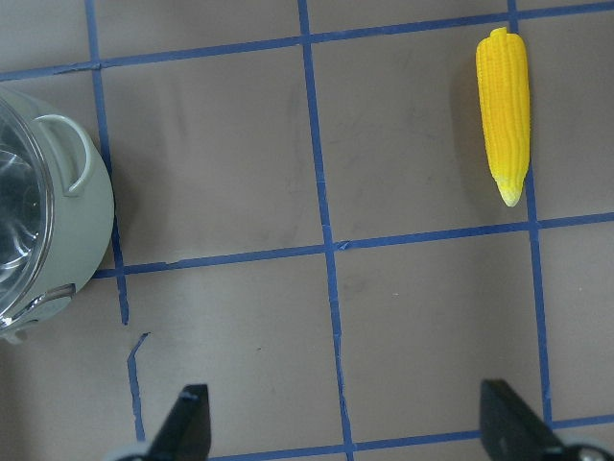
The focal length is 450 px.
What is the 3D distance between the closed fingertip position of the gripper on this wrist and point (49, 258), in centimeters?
32.9

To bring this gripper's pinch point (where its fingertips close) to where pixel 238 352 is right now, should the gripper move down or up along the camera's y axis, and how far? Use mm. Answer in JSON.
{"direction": "down", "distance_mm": 83}

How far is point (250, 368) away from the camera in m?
0.522

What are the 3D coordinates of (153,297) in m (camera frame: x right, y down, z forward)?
(-0.180, 0.076, 0.518)

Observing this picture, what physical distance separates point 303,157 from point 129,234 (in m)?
0.219

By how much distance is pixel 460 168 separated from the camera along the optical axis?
0.506 m

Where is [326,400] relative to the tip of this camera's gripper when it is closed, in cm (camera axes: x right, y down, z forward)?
(0.9, 13.9, 36.3)

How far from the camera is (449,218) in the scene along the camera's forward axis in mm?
510

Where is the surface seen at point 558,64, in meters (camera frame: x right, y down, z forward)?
(0.282, -0.188, 0.498)

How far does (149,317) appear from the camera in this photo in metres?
0.519

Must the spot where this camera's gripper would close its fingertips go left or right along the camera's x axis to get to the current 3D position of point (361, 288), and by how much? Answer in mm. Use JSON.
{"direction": "right", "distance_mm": 49}

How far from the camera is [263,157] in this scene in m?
0.507

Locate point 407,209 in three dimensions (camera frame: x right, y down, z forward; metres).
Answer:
(0.113, -0.026, 0.509)

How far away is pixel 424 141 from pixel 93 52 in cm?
38.8

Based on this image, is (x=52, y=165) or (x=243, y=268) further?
(x=243, y=268)

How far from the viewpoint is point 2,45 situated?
1.649 feet

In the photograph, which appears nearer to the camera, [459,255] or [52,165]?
[52,165]

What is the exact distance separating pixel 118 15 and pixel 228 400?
0.458 metres

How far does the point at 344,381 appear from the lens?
0.522 meters

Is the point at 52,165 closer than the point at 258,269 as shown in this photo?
Yes

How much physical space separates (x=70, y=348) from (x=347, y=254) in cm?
34.3

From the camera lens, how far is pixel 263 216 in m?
0.511

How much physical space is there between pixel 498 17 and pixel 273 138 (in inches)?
11.21

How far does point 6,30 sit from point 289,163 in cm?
35.5

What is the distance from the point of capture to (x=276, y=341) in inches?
20.46
